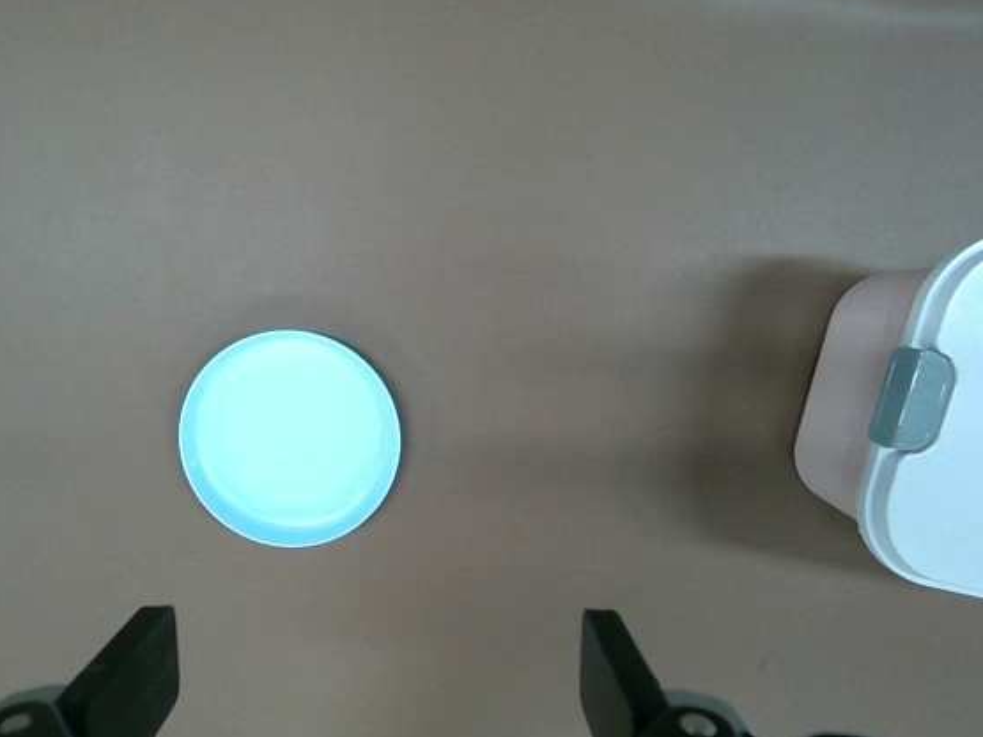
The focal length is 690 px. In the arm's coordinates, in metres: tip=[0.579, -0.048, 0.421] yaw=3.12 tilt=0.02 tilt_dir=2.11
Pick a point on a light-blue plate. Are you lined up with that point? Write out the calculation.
Light-blue plate: at (287, 417)
Where the gripper would land: (404, 408)
Offset right in the image ~ -0.100 m
Offset up in the image ~ -0.005 m
Image right, in the arm's axes = (cos(yaw), sin(yaw)) = (cos(3.12), sin(3.12)) = (-1.000, 0.022)
Image up, in the arm's axes = (-sin(yaw), cos(yaw)) = (-0.022, -1.000)
Move = offset right * image right + offset up * image up = -0.100 * (-1.000, 0.022) + (-0.005) * (-0.022, -1.000) = (0.100, 0.003) m
Goal = tip + move = (0.579, -0.048) + (0.100, 0.003) = (0.679, -0.045) m
Distance to move = sqrt(0.100**2 + 0.003**2) = 0.100 m
Lined up (within 0.02 m)? 0.100 >= 0.02, so no
